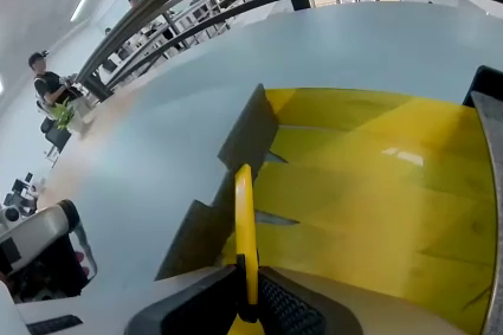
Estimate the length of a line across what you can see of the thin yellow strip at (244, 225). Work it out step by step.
True size ≈ 8.7 cm
Edge pixels: (240, 169), (250, 304)
Size in the image = √((250 − 240)² + (304 − 169)²) = 135 px
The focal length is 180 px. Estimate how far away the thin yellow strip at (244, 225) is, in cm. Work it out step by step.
Distance = focal length × true size / size in the image = 180 × 8.7 / 135 = 11.6 cm
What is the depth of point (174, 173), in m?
0.234
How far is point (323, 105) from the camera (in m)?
0.152
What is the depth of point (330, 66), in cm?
21.5
